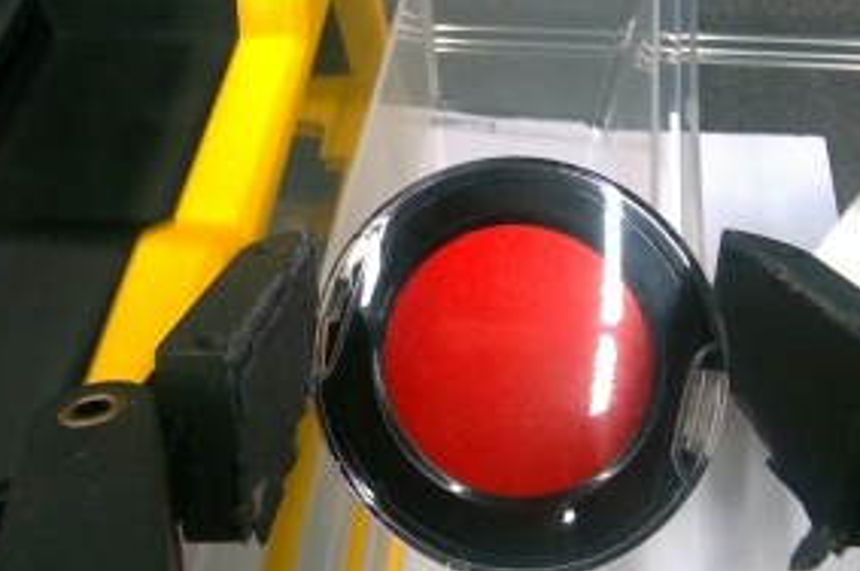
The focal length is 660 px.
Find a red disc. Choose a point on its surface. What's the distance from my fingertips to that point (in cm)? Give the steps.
Where the fingertips would meet: pixel (518, 271), depth ≈ 11.2 cm
Red disc: pixel (518, 362), depth ≈ 8.3 cm
Forward = object depth - fingertip depth = 8.3 - 11.2 = -2.9 cm
Right of the fingertips ≈ -0.3 cm
Down from the fingertips ≈ 1.0 cm
Straight-line distance = √(forward² + right² + down²) = √((-2.9)² + (-0.3)² + 1.0²) = 3.1 cm
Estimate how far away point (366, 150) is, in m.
0.16
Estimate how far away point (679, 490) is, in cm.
8.1
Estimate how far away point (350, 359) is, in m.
0.09
